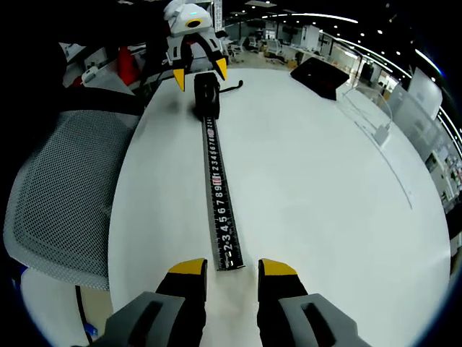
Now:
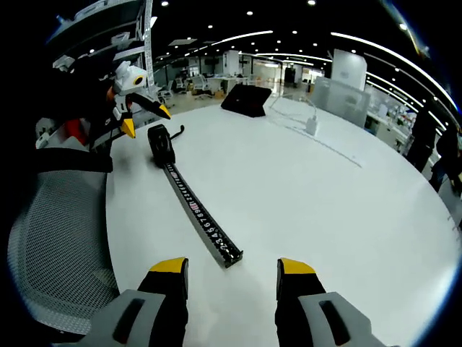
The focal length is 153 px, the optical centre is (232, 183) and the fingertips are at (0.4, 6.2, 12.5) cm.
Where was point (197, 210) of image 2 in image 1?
[218, 187]
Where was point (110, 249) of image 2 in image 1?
[114, 200]
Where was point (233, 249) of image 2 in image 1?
[236, 256]
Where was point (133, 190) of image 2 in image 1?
[161, 139]
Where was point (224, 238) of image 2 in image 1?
[233, 238]
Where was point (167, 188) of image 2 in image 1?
[198, 146]
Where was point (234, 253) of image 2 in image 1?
[235, 261]
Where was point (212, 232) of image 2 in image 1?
[223, 223]
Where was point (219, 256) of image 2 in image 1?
[217, 258]
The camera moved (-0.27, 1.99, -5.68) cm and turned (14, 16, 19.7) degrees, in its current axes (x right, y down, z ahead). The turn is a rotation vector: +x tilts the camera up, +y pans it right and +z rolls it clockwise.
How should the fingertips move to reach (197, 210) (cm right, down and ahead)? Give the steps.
In image 1: (218, 187)
Lens distortion: small
Without the rotation = (218, 187) rotated by (-14, -16, -19.7) degrees = (181, 239)
Disparity in y = 239 − 210 = 29 px
Pixels from centre = 239 − 183 = 56 px
Depth = (focal length × move down − pixels from centre × move ahead) ÷ disparity = (153 × 1.99 − 56 × (-5.68)) ÷ 29 = (304.47 − (-318.08)) ÷ 29 = 622.55 ÷ 29 = 21.5 cm
Right of the camera ≈ -5.0 cm
Down from the camera ≈ 3.9 cm
Offset = (right, down, depth) − fingertips = (-5.0, 3.9, 21.5) − (0.4, 6.2, 12.5) = (-5.4, -2.3, 9.0) cm
If I closed now, would that point be between the fingertips? no
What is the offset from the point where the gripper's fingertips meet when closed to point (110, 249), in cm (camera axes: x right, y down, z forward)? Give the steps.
In image 1: (114, 200)
Lens distortion: too large to triangulate
Depth ≈ 16.6 cm
Right of the camera ≈ -19.1 cm
Down from the camera ≈ 10.2 cm
Offset = (right, down, depth) − fingertips = (-19.1, 10.2, 16.6) − (0.4, 6.2, 12.5) = (-19.5, 4.0, 4.1) cm
If I closed now, would that point be between the fingertips? no
